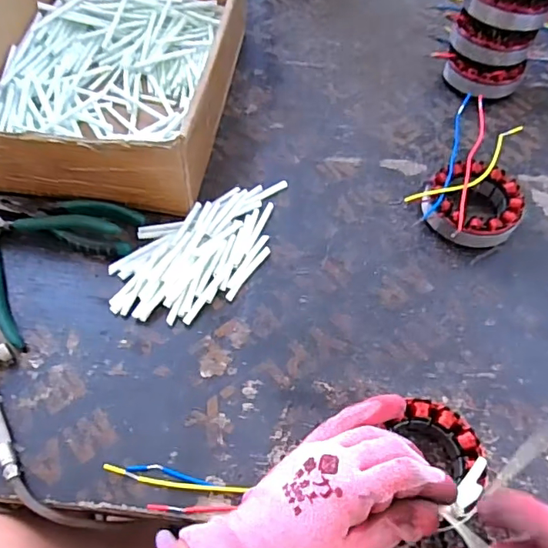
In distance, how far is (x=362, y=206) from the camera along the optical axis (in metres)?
0.492

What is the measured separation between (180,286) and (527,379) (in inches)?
11.45

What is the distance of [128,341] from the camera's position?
0.404 m

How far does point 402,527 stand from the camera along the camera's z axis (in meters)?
0.283

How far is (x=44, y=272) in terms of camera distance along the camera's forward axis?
43.6 centimetres

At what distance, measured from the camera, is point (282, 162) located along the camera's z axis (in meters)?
0.524

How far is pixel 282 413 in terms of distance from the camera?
37.4cm

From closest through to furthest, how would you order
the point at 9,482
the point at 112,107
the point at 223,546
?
1. the point at 223,546
2. the point at 9,482
3. the point at 112,107

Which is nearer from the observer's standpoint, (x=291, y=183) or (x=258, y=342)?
(x=258, y=342)

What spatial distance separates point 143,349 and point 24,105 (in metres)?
0.290

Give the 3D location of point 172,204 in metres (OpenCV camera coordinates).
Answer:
(-0.092, -0.062, 0.458)

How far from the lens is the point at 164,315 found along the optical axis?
418 mm

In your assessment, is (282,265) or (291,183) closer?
(282,265)

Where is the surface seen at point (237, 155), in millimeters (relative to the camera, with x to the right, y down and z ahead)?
(-38, -121, 526)

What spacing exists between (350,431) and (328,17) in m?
0.554

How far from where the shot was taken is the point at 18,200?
0.461 meters

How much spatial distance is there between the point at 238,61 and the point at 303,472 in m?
0.495

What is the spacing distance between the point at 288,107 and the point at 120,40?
20.7 centimetres

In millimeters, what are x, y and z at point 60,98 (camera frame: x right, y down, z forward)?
(-219, -178, 527)

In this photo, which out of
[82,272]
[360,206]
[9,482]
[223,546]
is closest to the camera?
[223,546]

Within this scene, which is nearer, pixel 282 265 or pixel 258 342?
pixel 258 342

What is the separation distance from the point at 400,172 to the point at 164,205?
0.786ft

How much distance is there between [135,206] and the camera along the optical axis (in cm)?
46.7
